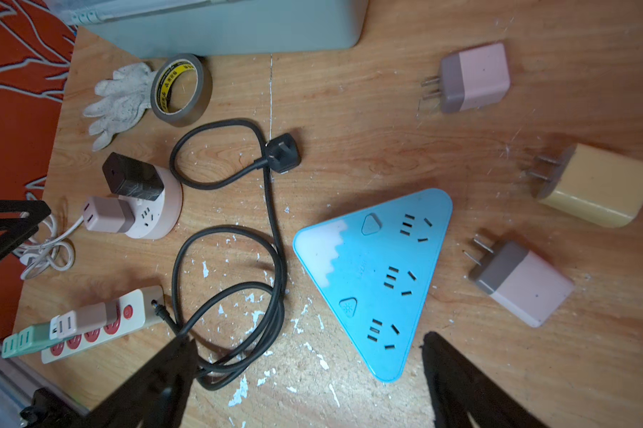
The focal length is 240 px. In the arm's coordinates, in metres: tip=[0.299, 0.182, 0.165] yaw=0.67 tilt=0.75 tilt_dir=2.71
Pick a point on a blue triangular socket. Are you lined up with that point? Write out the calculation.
Blue triangular socket: pixel (376, 274)
Going straight down, the gripper lands at: (361, 300)
Error right in the picture ≈ 0.012 m
Error up in the picture ≈ 0.020 m
Picture right, in the arm's axes = (cos(yaw), sin(yaw)) = (cos(0.67), sin(0.67)) = (0.784, 0.621)
Picture up, in the arm's axes = (-sin(yaw), cos(yaw)) = (-0.621, 0.784)
Move = error right * picture right + error up * picture up = 0.012 * (0.784, 0.621) + 0.020 * (-0.621, 0.784) = (-0.003, 0.023) m
New position = tip + move = (0.299, 0.182) + (-0.003, 0.023) = (0.296, 0.205) m
Length of the move = sqrt((-0.003)^2 + 0.023^2) = 0.023 m
Lined up (within 0.02 m)? 0.023 >= 0.02, so no
